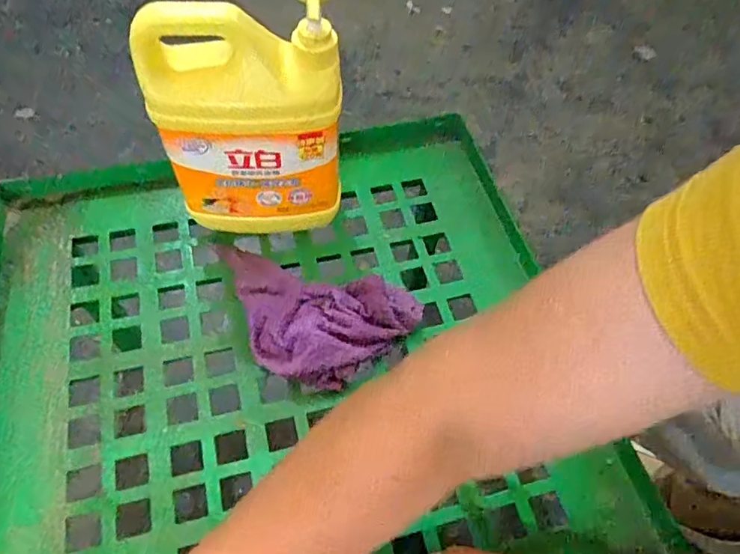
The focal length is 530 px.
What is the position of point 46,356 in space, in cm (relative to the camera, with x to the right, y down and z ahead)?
(-27.7, 6.9, 45.6)

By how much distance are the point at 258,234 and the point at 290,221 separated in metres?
0.041

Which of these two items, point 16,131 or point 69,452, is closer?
point 69,452

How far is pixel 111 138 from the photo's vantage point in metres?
1.082

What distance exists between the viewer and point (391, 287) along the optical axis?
1.653ft

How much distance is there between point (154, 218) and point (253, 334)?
0.179 m

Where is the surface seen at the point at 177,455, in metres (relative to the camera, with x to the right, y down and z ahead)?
(-0.155, 0.144, 0.426)

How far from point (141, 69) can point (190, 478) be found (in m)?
0.310

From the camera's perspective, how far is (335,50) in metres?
0.391

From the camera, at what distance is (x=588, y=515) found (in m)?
0.406

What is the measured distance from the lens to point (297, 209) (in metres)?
0.499

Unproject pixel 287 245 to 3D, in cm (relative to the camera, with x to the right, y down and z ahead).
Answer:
(-8.4, -3.2, 53.9)

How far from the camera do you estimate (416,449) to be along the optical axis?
282mm

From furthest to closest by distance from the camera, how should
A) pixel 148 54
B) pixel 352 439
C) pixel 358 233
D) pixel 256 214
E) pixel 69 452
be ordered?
pixel 358 233, pixel 256 214, pixel 69 452, pixel 148 54, pixel 352 439

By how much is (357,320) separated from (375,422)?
0.182 m

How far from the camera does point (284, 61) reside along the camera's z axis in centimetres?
38.5

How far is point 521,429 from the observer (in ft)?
0.892

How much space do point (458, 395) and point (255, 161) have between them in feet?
0.875

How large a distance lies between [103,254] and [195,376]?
0.543ft

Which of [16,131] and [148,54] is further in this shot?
[16,131]

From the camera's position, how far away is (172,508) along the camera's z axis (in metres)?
0.405

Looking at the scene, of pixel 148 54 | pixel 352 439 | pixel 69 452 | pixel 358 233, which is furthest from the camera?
pixel 358 233

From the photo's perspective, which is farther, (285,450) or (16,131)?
(16,131)
